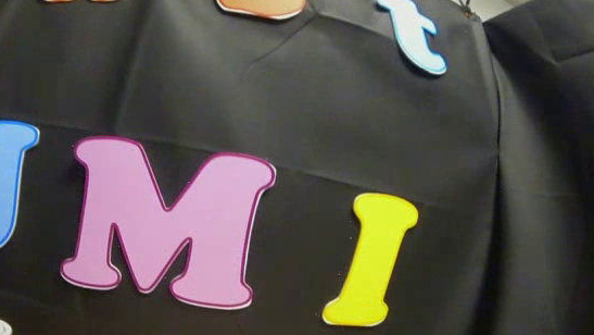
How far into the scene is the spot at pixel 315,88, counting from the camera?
67.7 centimetres
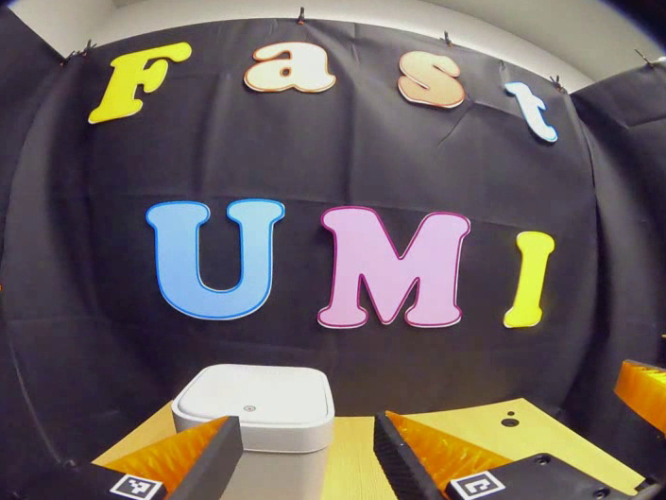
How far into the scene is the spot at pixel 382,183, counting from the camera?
68.2 centimetres
